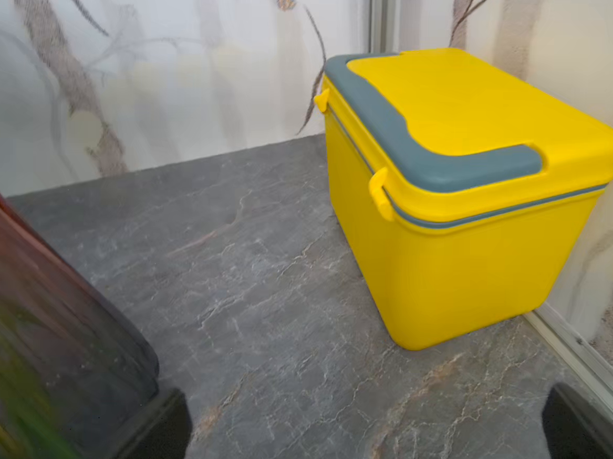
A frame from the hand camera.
Query: In gripper-forward terms, how far away is the yellow lidded box located at (465, 209) from the tips? (Unit: cm)
Result: It's 11.6 cm.
Query: how much do we shift the wrist sideways to center the fingers on the yellow lidded box located at (465, 209)
(Unit: cm)
Result: Something like 5.7 cm to the right.
